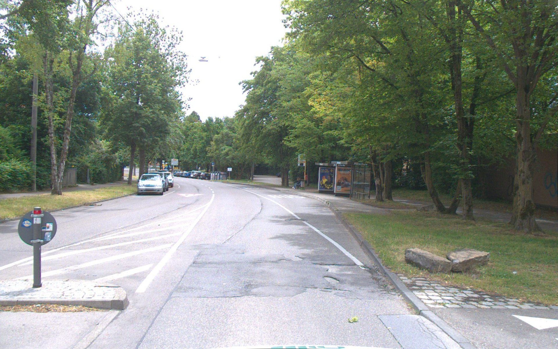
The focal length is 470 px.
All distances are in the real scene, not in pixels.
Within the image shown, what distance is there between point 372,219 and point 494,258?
7453 mm

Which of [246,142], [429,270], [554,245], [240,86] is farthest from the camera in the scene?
[246,142]

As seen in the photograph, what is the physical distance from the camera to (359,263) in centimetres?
844

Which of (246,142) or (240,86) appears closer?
(240,86)

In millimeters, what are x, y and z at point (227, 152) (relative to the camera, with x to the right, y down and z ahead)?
(-8528, -2861, 72160)

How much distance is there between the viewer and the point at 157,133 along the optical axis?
3986 cm

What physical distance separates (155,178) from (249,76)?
92.8 ft

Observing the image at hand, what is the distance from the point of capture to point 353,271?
7.70 metres

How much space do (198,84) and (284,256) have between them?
42373 mm

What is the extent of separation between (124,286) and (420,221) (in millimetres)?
12234

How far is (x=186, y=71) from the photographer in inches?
1984

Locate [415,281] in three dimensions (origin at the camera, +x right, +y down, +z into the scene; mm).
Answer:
(1904, 1506, 6757)

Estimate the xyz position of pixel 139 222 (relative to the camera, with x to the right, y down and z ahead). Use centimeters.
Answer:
(-456, 152, 1487)

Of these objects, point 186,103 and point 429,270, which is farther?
point 186,103

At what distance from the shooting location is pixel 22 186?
2581 cm

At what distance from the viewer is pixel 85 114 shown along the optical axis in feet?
105

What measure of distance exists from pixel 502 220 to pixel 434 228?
569 centimetres

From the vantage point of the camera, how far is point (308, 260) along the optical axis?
8.33 metres

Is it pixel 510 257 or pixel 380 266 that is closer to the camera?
pixel 380 266

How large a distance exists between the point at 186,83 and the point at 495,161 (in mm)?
31235

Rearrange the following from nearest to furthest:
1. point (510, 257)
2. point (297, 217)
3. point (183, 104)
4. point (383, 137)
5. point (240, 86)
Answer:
1. point (510, 257)
2. point (297, 217)
3. point (383, 137)
4. point (183, 104)
5. point (240, 86)

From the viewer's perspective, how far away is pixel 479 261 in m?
7.36

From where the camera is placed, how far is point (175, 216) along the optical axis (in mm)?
17178
